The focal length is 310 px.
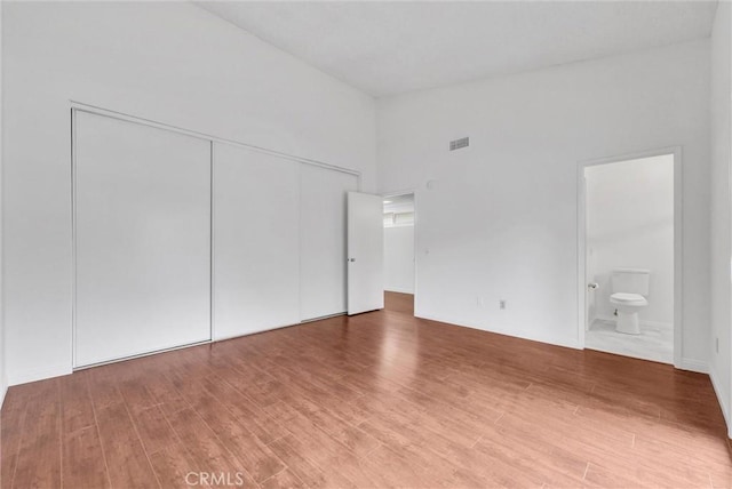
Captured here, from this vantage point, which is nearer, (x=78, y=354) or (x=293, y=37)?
(x=78, y=354)

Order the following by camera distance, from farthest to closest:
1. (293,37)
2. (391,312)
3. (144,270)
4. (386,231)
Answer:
(386,231)
(391,312)
(293,37)
(144,270)

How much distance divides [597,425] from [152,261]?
4145mm

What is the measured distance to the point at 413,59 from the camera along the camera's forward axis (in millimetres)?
4203

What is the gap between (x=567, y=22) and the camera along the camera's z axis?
3.11 meters

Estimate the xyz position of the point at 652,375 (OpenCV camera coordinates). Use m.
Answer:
(2.65, 1.21, 2.87)

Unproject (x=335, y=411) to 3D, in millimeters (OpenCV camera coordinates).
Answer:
(-218, 1206, 2232)

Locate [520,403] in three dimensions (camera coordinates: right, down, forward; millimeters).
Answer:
(1170, 1204, 2342)

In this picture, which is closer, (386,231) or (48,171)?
(48,171)

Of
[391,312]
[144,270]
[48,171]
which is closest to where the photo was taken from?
[48,171]

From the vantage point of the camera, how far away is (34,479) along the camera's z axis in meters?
1.59

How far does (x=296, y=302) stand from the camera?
4.59 metres

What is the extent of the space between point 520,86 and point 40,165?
5253mm

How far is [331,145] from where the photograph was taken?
502 cm

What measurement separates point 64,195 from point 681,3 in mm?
5686

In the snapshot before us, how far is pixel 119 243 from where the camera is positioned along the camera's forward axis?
3.11m

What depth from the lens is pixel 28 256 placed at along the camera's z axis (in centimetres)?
265

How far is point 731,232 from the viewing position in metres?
2.09

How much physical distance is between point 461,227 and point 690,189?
2.37 meters

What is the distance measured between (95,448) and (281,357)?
165 centimetres

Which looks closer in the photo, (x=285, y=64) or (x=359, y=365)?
(x=359, y=365)

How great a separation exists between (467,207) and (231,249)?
130 inches

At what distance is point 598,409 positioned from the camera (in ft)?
7.44
